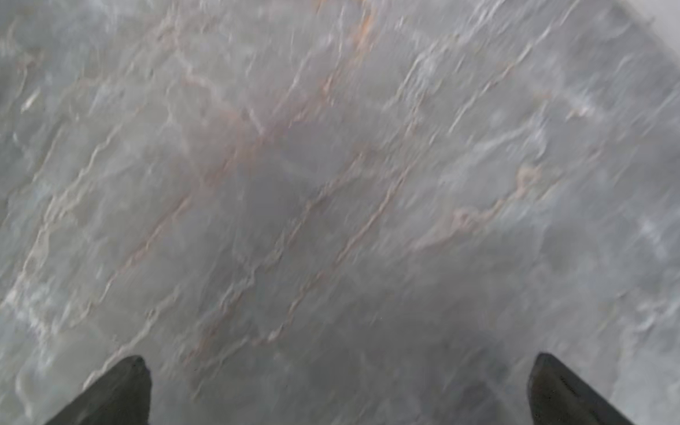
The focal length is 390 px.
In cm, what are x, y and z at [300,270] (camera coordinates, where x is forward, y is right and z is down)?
(12.3, -1.2, 1.6)

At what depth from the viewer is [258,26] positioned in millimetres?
134

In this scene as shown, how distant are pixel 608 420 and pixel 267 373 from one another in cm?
8.3

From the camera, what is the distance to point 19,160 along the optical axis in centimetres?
13.4

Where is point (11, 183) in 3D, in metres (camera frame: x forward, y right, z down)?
(0.133, -0.113, -0.010)

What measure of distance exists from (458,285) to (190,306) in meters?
0.08

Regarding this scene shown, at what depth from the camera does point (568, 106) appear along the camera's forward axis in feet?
0.40

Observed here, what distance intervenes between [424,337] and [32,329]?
12.1cm

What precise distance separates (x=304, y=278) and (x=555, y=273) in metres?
0.07

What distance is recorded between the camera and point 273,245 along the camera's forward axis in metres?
0.12

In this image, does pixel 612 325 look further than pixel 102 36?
No

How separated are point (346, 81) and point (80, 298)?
0.353ft

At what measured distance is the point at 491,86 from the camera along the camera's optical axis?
12.5cm

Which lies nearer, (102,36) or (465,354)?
(465,354)

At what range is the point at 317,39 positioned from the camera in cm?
13.2

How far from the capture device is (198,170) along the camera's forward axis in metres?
0.13

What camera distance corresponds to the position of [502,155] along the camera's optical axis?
12.2cm

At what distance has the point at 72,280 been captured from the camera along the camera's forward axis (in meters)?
0.13

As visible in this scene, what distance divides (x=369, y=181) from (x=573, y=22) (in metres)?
0.09

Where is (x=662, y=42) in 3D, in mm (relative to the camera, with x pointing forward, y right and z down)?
(124, 107, -53)
